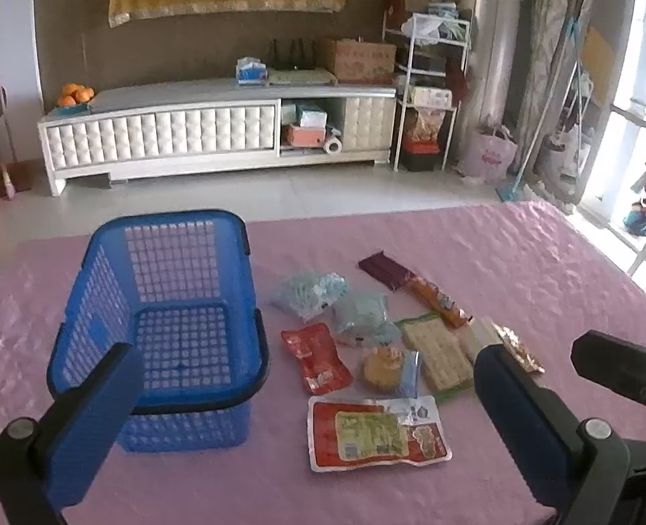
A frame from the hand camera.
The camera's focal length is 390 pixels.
How far does the spot at <146, 350> lie from the point of view of this shot (m)?

It's roughly 0.422 metres from the lens.

How far does the spot at <119, 271> lie from the point of view of this shot (m)?

It's roughly 0.427 metres from the lens.

How far does the spot at <112, 49> lie from the point of view of this shot (m)?

It's roughly 1.498 metres from the lens.

How far does the spot at <389, 152> lie from the point of view of this shot (m)?

It's roughly 1.946 metres from the lens.

